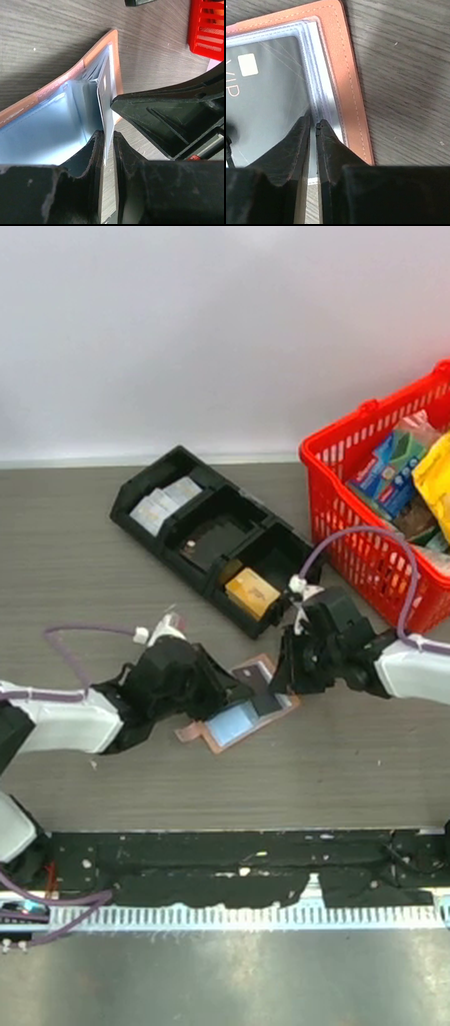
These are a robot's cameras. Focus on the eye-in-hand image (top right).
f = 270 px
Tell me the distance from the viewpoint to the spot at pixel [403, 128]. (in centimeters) about 13.9 centimeters
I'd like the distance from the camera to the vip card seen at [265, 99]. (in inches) about 5.8 inches
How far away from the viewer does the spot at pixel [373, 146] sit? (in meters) about 0.150 meters
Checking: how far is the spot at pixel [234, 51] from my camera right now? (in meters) about 0.140 meters
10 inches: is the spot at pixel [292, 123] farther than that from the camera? no
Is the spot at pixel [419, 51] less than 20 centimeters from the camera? yes
